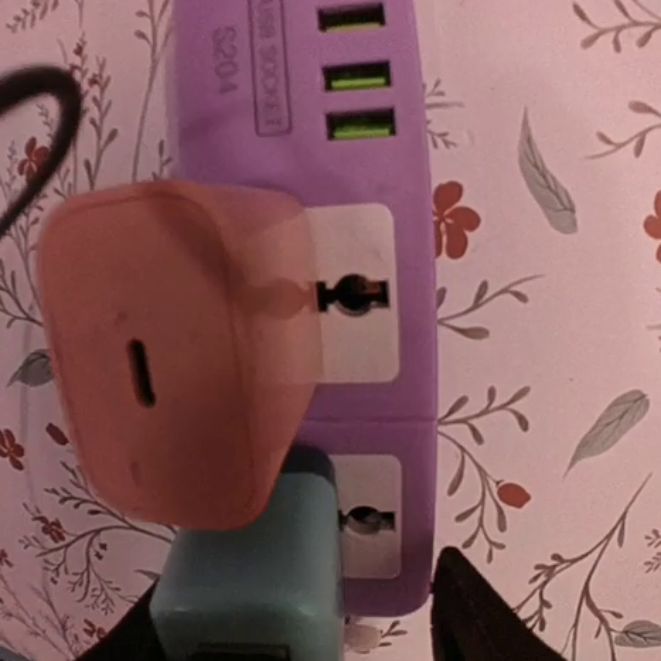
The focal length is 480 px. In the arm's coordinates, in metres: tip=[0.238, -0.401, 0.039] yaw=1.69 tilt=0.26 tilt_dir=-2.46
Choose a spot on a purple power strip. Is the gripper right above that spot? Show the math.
Purple power strip: at (254, 102)
Spot straight below the gripper: (342, 480)
Gap right in the picture ≈ -0.014 m
Gap up in the picture ≈ 0.094 m
Picture right, in the arm's axes = (cos(yaw), sin(yaw)) = (cos(1.69), sin(1.69)) = (-0.119, 0.993)
Picture up, in the arm's axes = (-sin(yaw), cos(yaw)) = (-0.993, -0.119)
Move = gap right × picture right + gap up × picture up = -0.014 × (-0.119, 0.993) + 0.094 × (-0.993, -0.119) = (-0.092, -0.025) m
Goal = tip + move = (0.238, -0.401) + (-0.092, -0.025) = (0.146, -0.426) m
Distance to move = √((-0.092)² + (-0.025)²) = 0.095 m
Lined up (within 0.02 m)? 0.095 ≥ 0.02, so no
